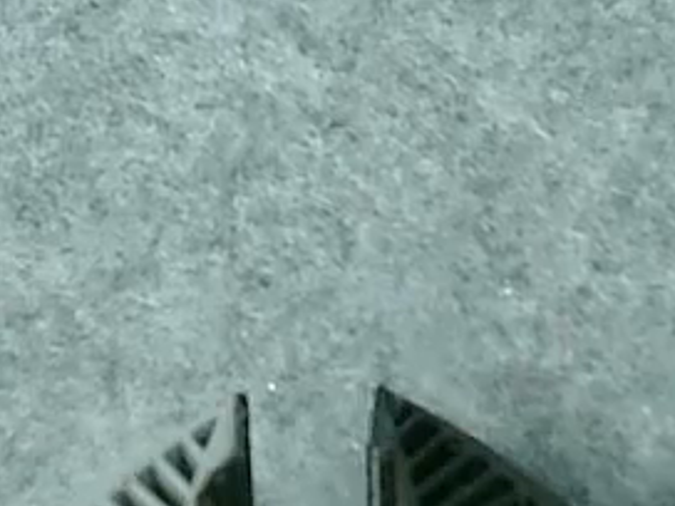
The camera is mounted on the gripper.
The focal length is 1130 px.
Query: distance from camera to the spot at pixel column 447, row 284? (in mm) A rough figure will do. Answer in a sentence.
Result: Its depth is about 172mm.
Query: Find the depth of the spot at pixel column 28, row 341. (in mm) A rough figure will do. Tell me briefly.
Result: Roughly 175mm from the viewpoint.
Query: Give me the depth of the spot at pixel column 269, row 50. (in mm) A rough figure will do. Answer in a sentence.
Result: It's roughly 182mm from the lens.
Query: At what distance from the camera does the spot at pixel column 470, row 395 appear? (in mm) A rough figure will do. Tell me briefly.
Result: Maybe 168mm.
